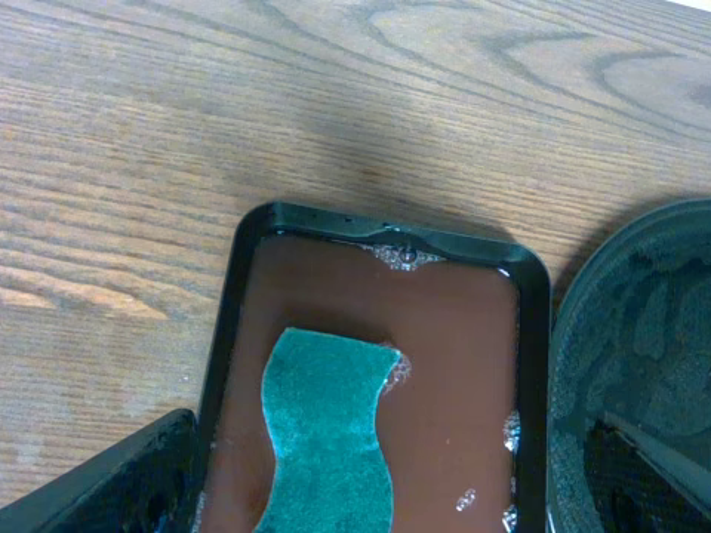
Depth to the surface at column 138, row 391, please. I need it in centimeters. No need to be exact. 28 cm.
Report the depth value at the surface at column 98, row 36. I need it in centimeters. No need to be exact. Approximately 34 cm.
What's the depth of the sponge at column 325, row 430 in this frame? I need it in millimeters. Around 255 mm.
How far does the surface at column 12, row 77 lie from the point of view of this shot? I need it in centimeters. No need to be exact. I'd estimate 32 cm.
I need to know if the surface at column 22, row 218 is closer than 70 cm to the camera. Yes.
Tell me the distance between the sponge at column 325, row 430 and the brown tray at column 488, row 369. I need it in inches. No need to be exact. 4 in
